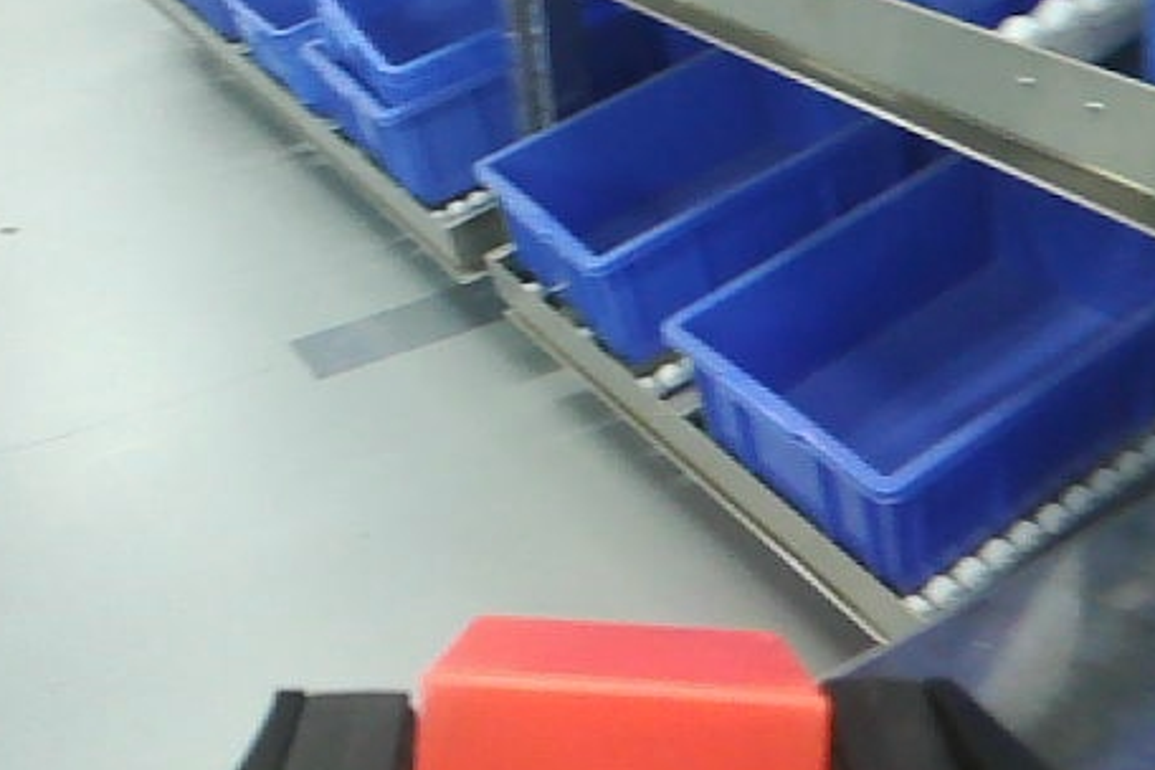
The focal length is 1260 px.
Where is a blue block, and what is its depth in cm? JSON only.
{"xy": [935, 360], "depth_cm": 135.5}
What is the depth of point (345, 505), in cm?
161.7
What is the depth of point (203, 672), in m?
1.42
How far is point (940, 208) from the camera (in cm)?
135.9
